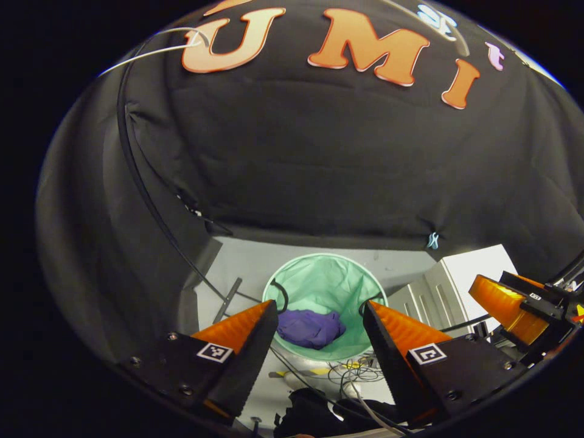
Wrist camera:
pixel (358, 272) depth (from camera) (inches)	24
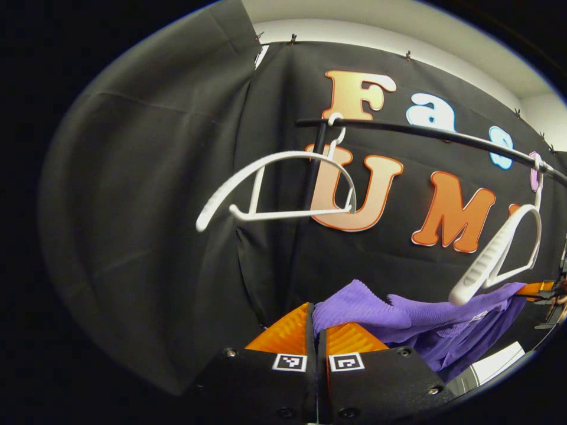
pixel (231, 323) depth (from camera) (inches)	25
